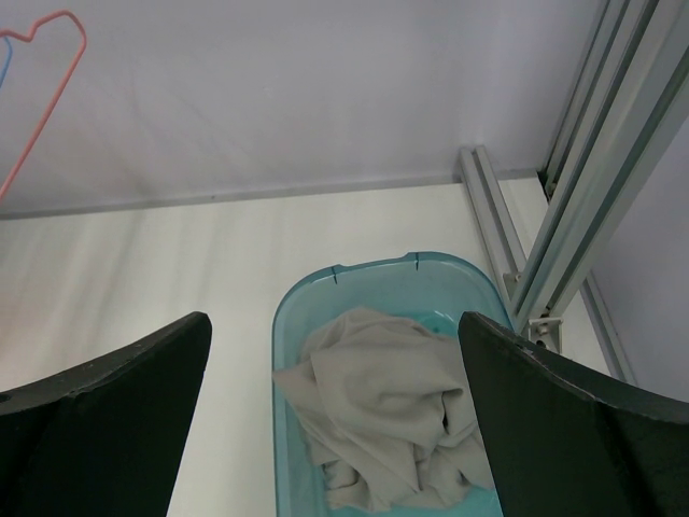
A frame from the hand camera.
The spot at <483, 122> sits 62.1 centimetres from the camera.
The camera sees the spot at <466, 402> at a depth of 38.8 centimetres.
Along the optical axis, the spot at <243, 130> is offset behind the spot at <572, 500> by 55.0 centimetres.
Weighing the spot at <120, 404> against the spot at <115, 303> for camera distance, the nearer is the spot at <120, 404>.
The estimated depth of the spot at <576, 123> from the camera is 58.8 centimetres.
